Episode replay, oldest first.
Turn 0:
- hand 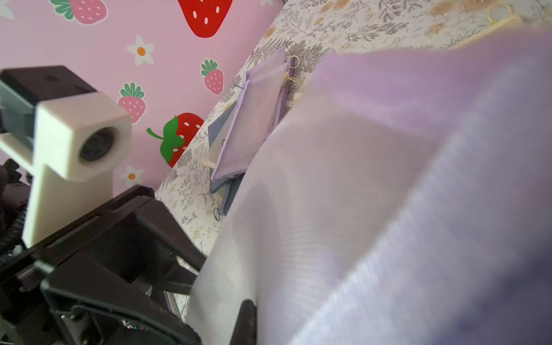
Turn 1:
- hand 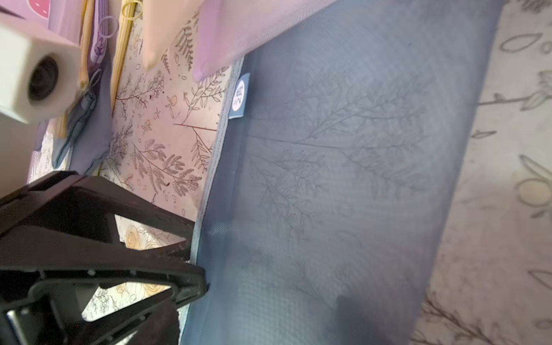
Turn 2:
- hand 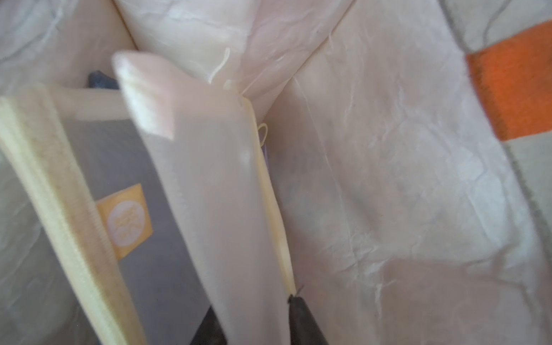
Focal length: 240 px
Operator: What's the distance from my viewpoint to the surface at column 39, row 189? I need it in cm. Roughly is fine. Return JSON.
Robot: {"result_cm": 6}
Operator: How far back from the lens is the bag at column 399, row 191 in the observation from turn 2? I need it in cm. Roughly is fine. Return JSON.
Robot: {"result_cm": 16}
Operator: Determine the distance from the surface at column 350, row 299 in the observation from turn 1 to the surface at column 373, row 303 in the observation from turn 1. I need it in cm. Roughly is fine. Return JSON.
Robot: {"result_cm": 1}
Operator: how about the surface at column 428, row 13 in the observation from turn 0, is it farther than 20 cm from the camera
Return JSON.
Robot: {"result": true}
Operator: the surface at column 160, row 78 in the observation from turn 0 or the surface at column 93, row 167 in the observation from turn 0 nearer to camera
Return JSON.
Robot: {"result": "surface at column 93, row 167 in the observation from turn 0"}
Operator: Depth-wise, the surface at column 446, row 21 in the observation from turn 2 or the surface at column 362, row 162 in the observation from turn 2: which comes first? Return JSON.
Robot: {"result": "surface at column 446, row 21 in the observation from turn 2"}
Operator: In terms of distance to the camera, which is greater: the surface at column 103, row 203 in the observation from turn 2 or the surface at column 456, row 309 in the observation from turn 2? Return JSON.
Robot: {"result": "surface at column 456, row 309 in the observation from turn 2"}
